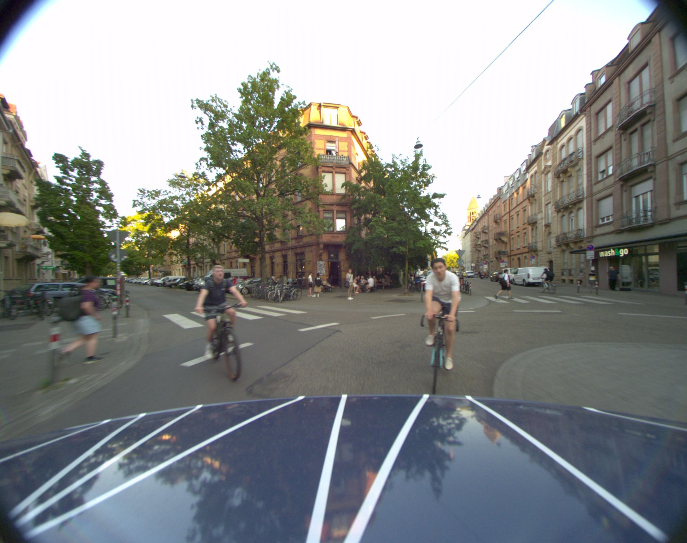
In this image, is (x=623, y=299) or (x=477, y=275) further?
(x=477, y=275)

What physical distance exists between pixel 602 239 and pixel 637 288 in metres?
4.67

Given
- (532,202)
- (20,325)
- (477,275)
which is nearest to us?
(20,325)

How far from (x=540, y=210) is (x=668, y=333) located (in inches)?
1191

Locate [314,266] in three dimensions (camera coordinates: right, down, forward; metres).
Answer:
(-2.96, -0.79, 23.24)

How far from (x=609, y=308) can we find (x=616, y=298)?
15.5 feet

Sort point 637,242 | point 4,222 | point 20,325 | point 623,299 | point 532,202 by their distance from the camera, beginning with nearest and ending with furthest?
point 20,325
point 623,299
point 637,242
point 4,222
point 532,202

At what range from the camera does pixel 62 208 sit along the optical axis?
18.6 metres

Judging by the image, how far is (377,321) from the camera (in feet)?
27.8

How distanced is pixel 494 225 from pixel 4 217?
221 ft

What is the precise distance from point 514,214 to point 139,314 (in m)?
48.1

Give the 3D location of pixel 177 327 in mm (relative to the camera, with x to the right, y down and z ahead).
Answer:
(-5641, 1795, 8151)

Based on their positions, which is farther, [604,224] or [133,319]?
[604,224]

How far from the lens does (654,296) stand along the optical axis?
1405 cm

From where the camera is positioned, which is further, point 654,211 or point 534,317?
point 654,211

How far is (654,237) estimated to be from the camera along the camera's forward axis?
14.5 meters

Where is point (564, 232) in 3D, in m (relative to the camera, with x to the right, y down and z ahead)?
(22.75, -4.32, 25.01)

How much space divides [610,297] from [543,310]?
814cm

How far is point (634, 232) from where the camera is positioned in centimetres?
1603

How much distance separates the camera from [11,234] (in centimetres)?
1938

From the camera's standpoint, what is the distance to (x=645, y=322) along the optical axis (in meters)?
7.57

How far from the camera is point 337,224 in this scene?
2291 centimetres

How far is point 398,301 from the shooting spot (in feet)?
44.4
